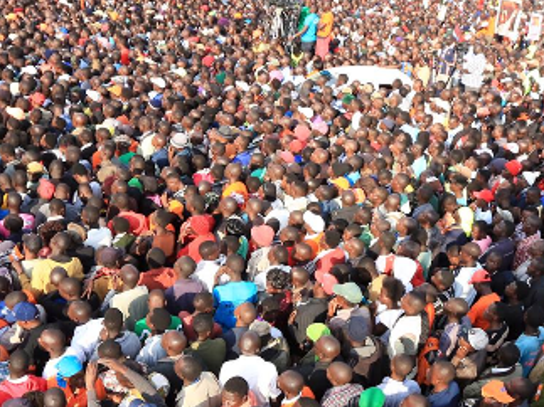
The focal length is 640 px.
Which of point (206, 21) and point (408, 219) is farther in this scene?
point (206, 21)

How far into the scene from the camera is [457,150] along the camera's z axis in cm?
844

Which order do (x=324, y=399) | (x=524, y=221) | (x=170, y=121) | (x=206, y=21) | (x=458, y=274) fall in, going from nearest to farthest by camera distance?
(x=324, y=399) → (x=458, y=274) → (x=524, y=221) → (x=170, y=121) → (x=206, y=21)

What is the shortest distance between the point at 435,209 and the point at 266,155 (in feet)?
8.18

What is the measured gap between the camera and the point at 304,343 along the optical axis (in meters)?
5.20

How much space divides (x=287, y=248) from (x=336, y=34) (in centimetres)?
1452

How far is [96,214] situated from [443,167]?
4326 mm

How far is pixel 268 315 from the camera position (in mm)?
4939

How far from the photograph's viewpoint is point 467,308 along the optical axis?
495 cm

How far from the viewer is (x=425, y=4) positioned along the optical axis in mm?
25091

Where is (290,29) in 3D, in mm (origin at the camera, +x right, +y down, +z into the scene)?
(546, -4644, 17716)

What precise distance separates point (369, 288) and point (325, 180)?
2283mm

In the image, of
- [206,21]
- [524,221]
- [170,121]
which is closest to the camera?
[524,221]

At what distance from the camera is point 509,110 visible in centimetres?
1158

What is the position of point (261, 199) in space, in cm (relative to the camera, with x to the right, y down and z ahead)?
(-9, -2, 653)

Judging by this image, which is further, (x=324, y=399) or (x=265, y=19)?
(x=265, y=19)

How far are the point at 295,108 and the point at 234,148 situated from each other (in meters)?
2.54

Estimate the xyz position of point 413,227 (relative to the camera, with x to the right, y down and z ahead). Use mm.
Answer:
(1395, 254, 6183)

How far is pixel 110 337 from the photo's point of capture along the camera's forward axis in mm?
4564

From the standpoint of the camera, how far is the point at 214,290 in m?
5.31

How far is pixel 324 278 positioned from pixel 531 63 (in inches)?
521

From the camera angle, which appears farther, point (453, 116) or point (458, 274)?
point (453, 116)

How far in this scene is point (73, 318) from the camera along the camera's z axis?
4.81 metres
